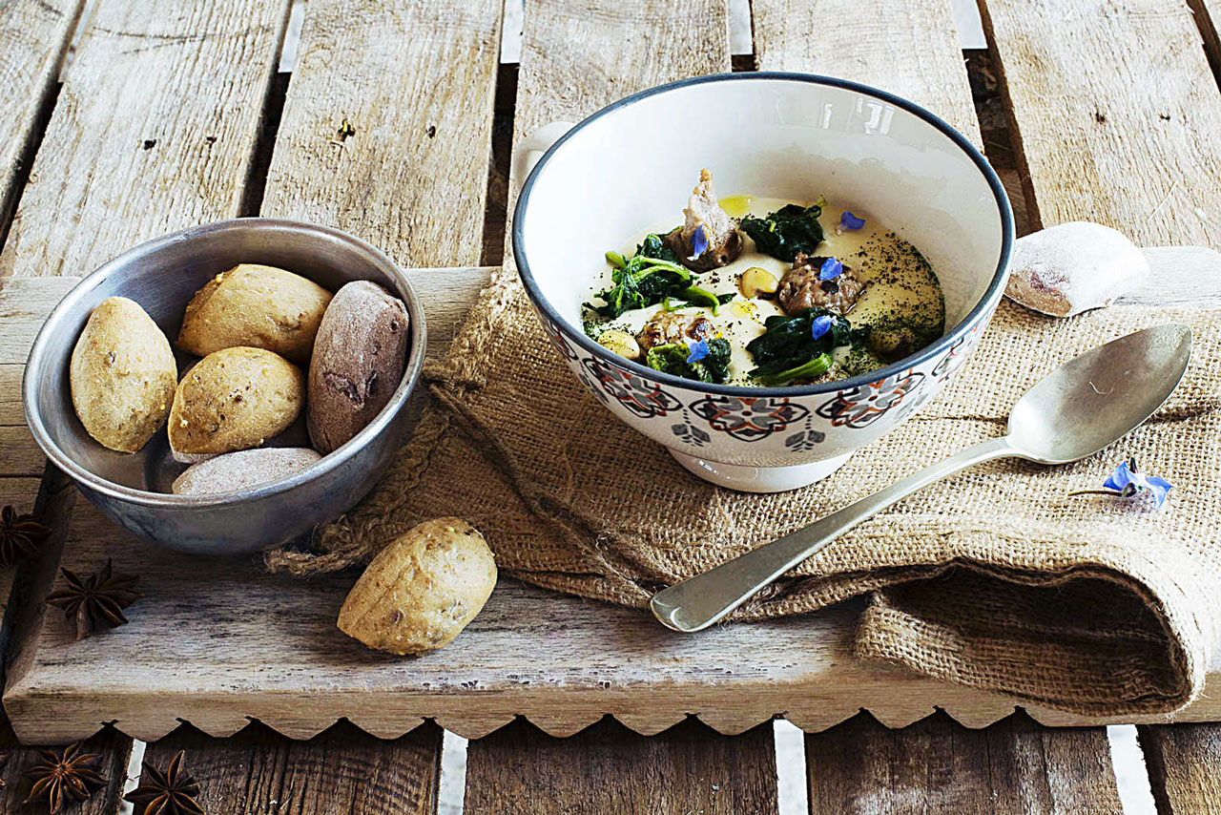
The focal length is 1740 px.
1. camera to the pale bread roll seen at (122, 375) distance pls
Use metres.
0.541 m
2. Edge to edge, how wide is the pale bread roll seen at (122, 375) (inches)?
1.3 in
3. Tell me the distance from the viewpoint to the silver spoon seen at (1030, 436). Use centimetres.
54.7 cm
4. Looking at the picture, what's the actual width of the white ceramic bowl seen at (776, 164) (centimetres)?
15.8 cm
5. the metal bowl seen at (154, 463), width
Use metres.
0.122 m
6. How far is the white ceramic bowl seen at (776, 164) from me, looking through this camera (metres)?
0.586 m
